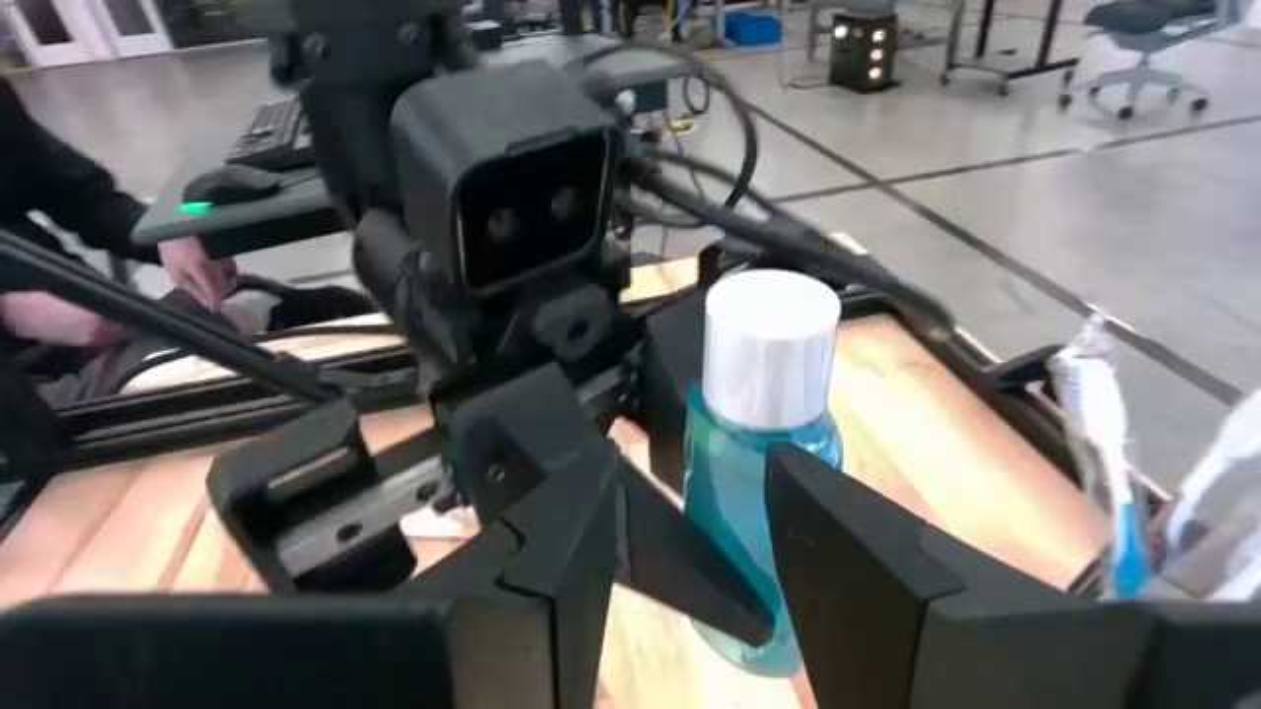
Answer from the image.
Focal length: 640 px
To grasp the white cap, the gripper must open about 0.8 inches.
